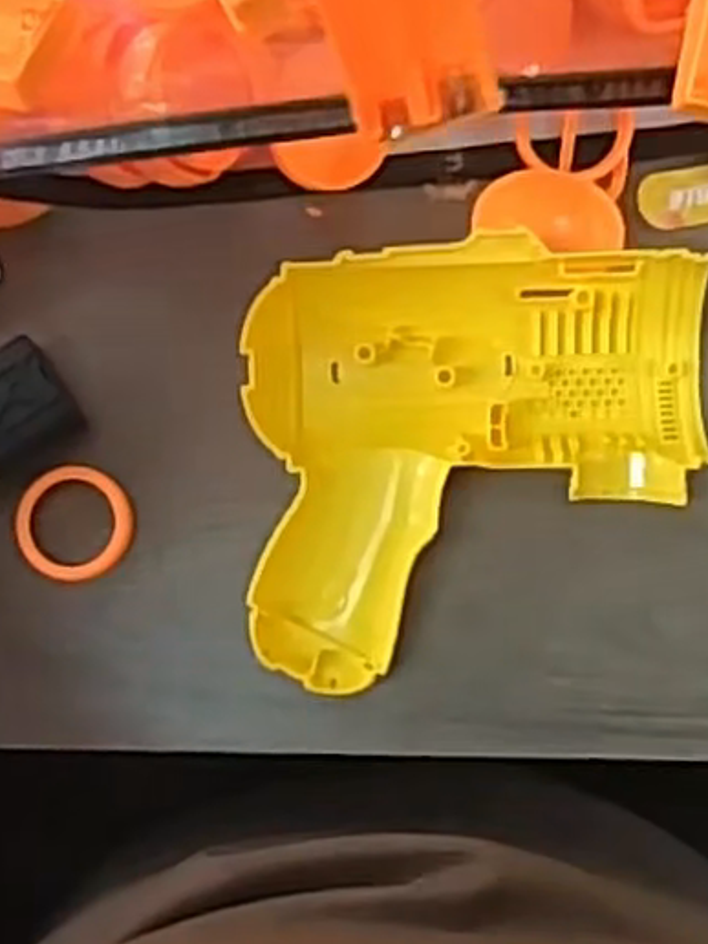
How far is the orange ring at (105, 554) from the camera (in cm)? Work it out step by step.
Endpoints: (12, 523), (137, 523)
Real size ≈ 3.8 cm
Apparent size = 137 - 12 = 125 px
Focal length ≈ 1260 px
Depth = focal length × real size / apparent size = 1260 × 3.8 / 125 = 38.3 cm
